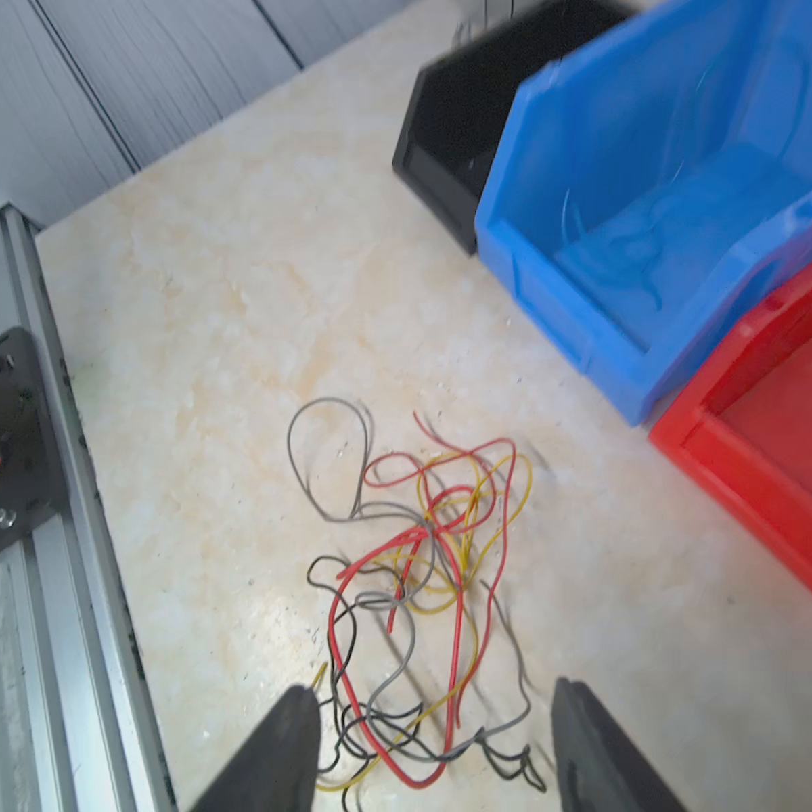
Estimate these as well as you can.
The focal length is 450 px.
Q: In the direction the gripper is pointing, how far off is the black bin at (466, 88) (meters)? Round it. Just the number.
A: 0.35
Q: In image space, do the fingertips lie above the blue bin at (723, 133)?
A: no
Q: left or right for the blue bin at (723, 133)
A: right
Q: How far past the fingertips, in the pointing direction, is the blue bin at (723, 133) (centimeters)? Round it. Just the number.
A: 31
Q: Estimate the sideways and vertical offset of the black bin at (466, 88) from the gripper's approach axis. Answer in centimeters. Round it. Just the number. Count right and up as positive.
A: [2, 15]
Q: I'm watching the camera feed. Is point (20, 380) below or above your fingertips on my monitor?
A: above
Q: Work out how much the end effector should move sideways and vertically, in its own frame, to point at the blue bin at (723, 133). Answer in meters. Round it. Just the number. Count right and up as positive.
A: [0.20, 0.12]
